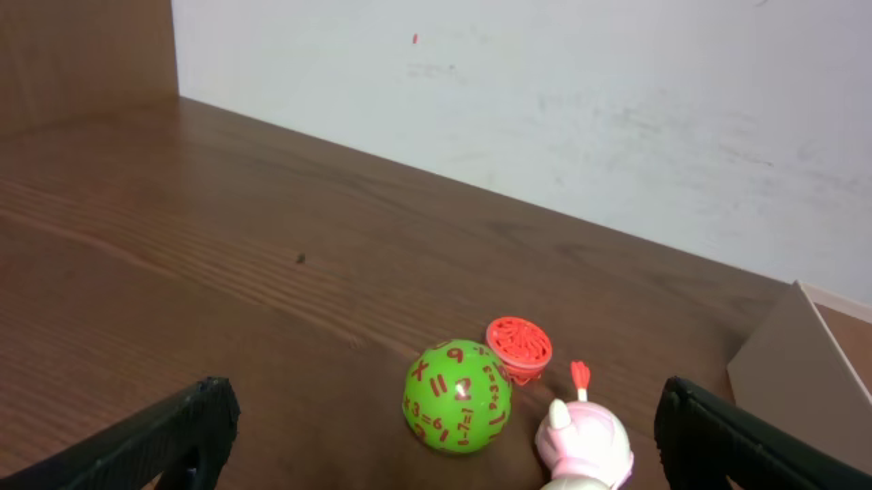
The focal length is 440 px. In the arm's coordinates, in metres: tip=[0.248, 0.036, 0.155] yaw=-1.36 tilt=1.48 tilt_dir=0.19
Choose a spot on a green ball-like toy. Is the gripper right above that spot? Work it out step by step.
Green ball-like toy: pixel (458, 388)
Where the gripper would land: below the image
Error right in the image ≈ 0.037 m
Error up in the image ≈ 0.101 m
Image right, in the arm's axes = (cos(yaw), sin(yaw)) = (cos(-1.36), sin(-1.36)) = (0.209, -0.978)
Image up, in the arm's axes = (-sin(yaw), cos(yaw)) = (0.978, 0.209)
Move = error right × image right + error up × image up = 0.037 × (0.209, -0.978) + 0.101 × (0.978, 0.209) = (0.107, -0.015) m
New position = tip + move = (0.248, 0.036) + (0.107, -0.015) = (0.355, 0.021) m
Distance to move = √(0.107² + (-0.015)²) = 0.108 m
Lined up (within 0.02 m)? 0.108 ≥ 0.02, so no
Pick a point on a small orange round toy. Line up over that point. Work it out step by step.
Small orange round toy: pixel (519, 340)
Where the gripper would land: below the image
Error right in the image ≈ 0.097 m
Error up in the image ≈ 0.188 m
Image right, in the arm's axes = (cos(yaw), sin(yaw)) = (cos(-1.36), sin(-1.36)) = (0.209, -0.978)
Image up, in the arm's axes = (-sin(yaw), cos(yaw)) = (0.978, 0.209)
Move = error right × image right + error up × image up = 0.097 × (0.209, -0.978) + 0.188 × (0.978, 0.209) = (0.204, -0.056) m
New position = tip + move = (0.248, 0.036) + (0.204, -0.056) = (0.452, -0.020) m
Distance to move = √(0.204² + (-0.056)²) = 0.212 m
Lined up before the move (within 0.02 m)? 0.212 ≥ 0.02, so no
